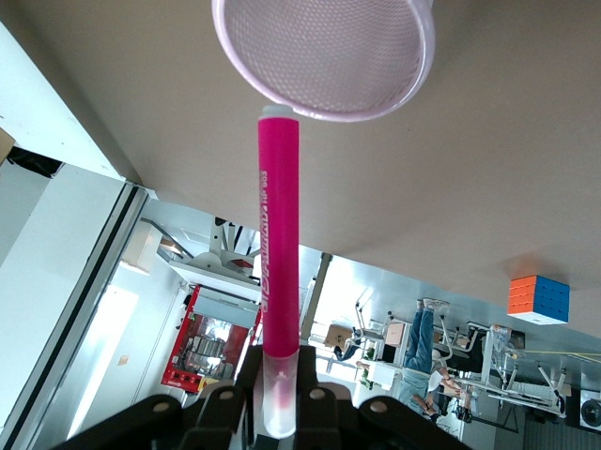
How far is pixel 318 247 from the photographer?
2.449 ft

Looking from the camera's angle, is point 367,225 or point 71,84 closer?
point 71,84

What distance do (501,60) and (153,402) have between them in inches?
10.62

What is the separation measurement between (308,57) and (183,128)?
0.291 metres

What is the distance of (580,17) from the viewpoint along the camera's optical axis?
0.199m

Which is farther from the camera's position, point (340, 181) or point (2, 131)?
point (2, 131)

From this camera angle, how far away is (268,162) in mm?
139

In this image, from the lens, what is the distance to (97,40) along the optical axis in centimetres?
32.3

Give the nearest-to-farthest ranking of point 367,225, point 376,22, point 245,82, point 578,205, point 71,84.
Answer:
point 376,22, point 245,82, point 578,205, point 71,84, point 367,225

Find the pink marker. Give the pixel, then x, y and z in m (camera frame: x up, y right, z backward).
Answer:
[279,272], at (-0.017, -0.009, -0.144)

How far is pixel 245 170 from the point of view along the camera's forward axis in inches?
19.31

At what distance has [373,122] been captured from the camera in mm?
328

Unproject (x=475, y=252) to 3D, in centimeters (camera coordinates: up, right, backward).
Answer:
(-3.5, 25.9, -54.4)

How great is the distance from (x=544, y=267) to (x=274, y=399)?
0.527 meters

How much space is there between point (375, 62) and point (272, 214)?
0.096 m

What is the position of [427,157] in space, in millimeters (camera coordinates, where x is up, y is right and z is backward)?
(70, 122, -356)

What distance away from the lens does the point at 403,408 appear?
109 mm

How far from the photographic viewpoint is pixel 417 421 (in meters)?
0.103
